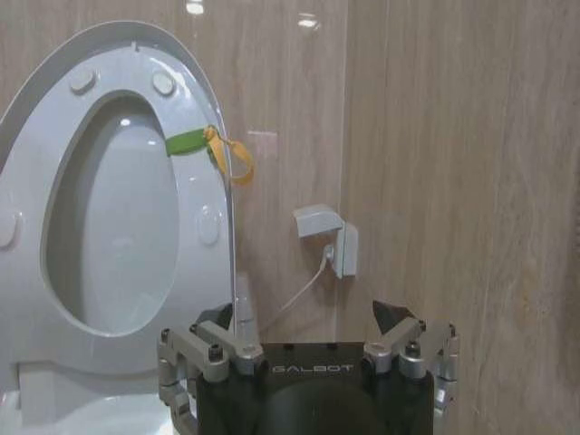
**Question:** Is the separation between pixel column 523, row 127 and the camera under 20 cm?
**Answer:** no

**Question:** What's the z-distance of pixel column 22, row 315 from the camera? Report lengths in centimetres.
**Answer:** 41.0 cm from the camera.

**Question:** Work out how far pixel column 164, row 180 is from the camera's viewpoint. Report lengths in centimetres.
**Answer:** Depth: 51.8 cm.

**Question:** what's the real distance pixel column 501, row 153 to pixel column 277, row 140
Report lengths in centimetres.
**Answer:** Best guess: 57.2 cm.

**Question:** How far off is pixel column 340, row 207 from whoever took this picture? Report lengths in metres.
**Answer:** It's 0.845 m away.

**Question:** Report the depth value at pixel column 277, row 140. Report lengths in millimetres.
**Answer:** Estimated at 818 mm.

